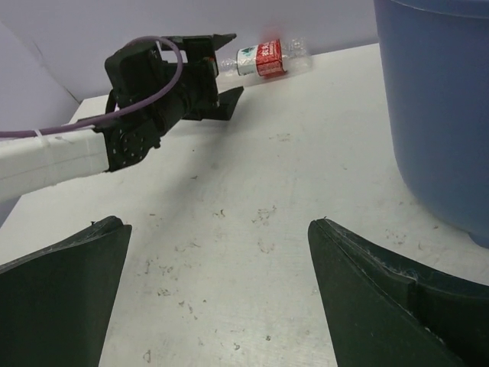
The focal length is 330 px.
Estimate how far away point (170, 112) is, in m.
0.45
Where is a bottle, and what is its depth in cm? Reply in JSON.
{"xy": [270, 60], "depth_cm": 59.3}
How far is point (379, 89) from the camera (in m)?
0.51
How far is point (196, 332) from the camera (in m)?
0.40
